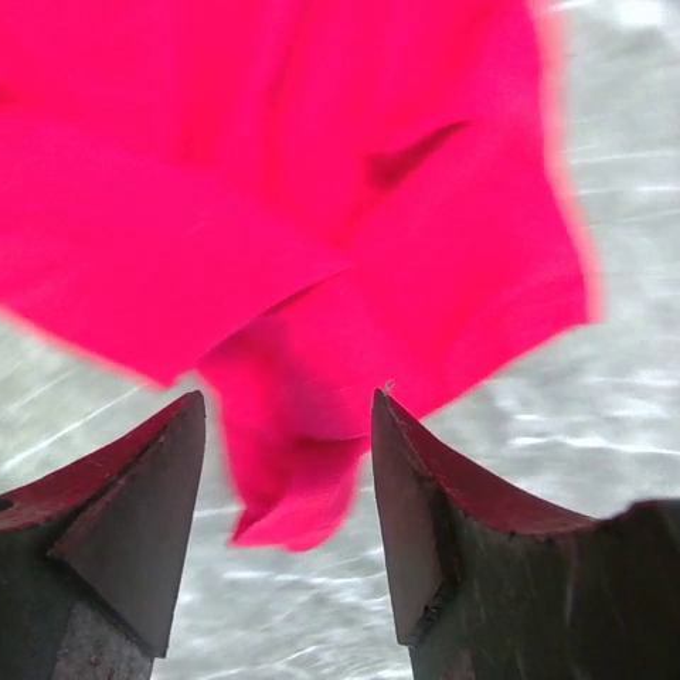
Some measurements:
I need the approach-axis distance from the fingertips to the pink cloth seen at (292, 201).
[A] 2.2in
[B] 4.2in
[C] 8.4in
[B]
